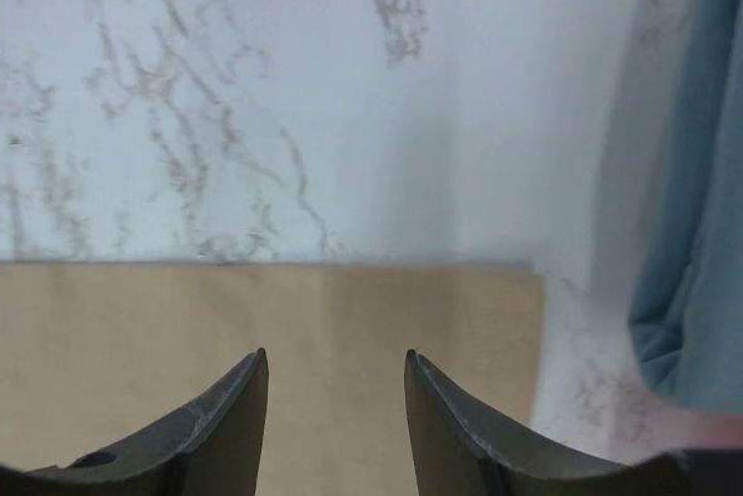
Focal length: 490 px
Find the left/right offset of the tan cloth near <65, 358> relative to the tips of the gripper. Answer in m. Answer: left 0.114m
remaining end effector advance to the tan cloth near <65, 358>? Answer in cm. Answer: 3.3cm
